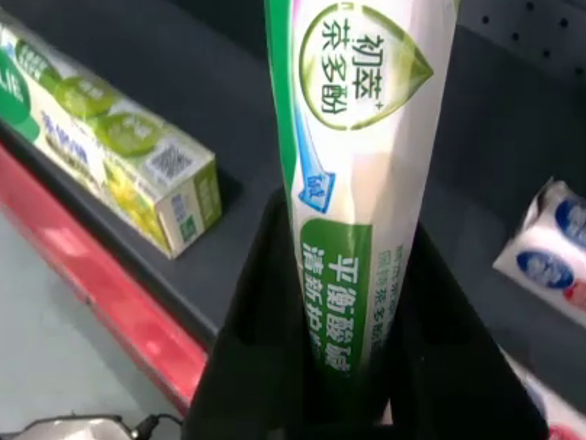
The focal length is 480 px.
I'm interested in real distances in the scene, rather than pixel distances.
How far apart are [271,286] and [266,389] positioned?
0.024 metres

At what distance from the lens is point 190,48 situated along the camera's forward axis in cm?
36.0

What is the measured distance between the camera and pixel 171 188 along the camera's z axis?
22.0 centimetres

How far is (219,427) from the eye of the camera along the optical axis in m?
0.067

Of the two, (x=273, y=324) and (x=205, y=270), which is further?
(x=205, y=270)

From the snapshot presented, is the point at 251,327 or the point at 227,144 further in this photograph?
the point at 227,144

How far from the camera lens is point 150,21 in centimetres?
37.7

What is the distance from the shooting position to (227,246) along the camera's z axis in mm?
273

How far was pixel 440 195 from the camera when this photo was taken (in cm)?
28.9

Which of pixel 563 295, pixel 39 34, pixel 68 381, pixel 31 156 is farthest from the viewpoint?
pixel 68 381

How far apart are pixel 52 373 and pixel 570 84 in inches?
53.05

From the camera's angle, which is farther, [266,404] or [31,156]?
[31,156]

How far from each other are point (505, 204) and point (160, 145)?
201mm

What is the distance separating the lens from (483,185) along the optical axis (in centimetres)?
29.1

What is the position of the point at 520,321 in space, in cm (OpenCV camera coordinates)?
(11.9, 5.3, 24.4)

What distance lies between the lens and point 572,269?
0.217 m

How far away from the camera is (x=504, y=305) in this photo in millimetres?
249

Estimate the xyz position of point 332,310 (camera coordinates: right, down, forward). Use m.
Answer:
(0.006, 0.014, 0.075)

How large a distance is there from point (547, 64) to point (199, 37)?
0.259 meters

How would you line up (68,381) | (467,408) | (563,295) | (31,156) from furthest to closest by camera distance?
(68,381) > (31,156) > (563,295) > (467,408)

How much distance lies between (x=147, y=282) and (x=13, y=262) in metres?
1.363

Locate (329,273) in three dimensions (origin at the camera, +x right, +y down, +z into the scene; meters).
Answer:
(0.006, 0.008, 0.071)

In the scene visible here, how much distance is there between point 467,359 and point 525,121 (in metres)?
0.287
